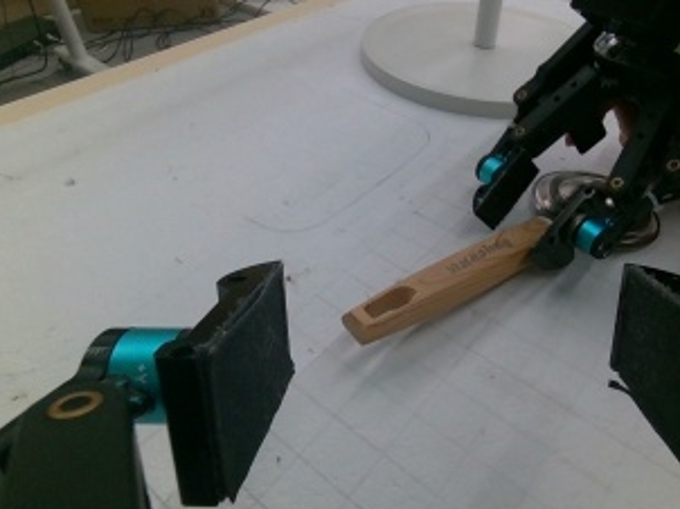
[request] Exceeds 5 cm in width: the handle? Answer yes or no.
[reply] No.
